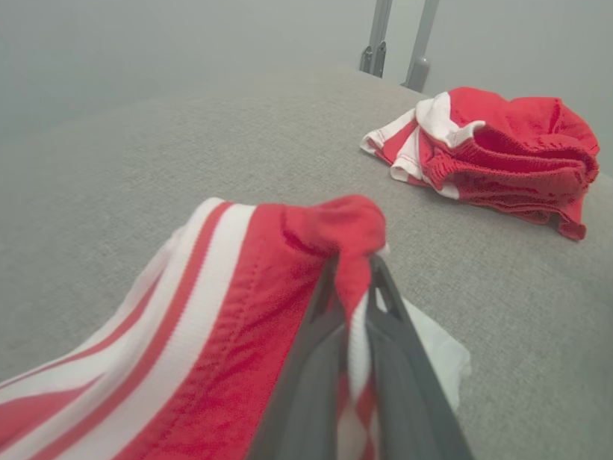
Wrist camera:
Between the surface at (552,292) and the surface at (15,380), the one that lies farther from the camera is the surface at (552,292).
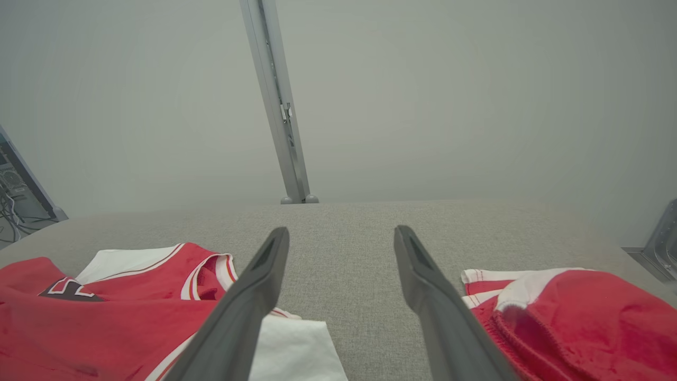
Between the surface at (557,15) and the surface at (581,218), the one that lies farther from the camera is the surface at (557,15).
